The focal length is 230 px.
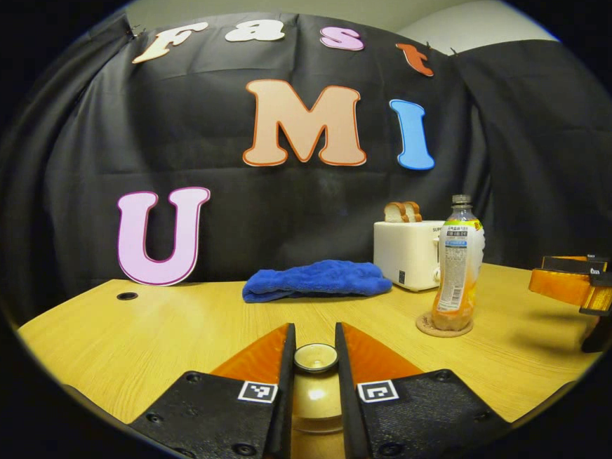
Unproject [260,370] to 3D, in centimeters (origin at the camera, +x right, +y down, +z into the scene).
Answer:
(-2.3, 7.9, 9.0)

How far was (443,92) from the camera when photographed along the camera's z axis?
67.4 centimetres

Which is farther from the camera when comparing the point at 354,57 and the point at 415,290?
the point at 354,57

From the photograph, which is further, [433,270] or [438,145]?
[438,145]

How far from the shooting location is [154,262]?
0.483m

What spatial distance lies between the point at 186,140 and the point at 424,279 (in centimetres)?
71.9

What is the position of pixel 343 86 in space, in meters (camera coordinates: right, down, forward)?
(0.123, -0.550, 0.612)

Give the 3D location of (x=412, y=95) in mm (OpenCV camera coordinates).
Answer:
(428, -620, 684)

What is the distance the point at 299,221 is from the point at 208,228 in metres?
0.250

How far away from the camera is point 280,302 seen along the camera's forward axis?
0.417 metres

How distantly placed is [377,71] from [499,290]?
0.929 metres

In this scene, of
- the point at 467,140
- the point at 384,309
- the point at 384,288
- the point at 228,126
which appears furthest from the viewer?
the point at 467,140

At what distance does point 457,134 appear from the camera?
0.680 m

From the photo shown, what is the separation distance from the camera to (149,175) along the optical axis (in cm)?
50.7

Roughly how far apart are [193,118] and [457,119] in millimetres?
985

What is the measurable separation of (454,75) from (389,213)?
92.5 centimetres

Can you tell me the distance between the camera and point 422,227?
0.406 metres

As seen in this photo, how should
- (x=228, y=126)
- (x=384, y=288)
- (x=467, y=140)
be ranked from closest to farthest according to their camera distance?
(x=384, y=288) → (x=228, y=126) → (x=467, y=140)

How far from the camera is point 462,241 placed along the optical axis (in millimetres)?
216

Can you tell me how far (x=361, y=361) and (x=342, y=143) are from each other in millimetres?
643

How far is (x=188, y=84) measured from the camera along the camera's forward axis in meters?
0.499

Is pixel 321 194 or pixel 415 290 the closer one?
pixel 415 290

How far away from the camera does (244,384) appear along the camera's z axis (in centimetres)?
7.1
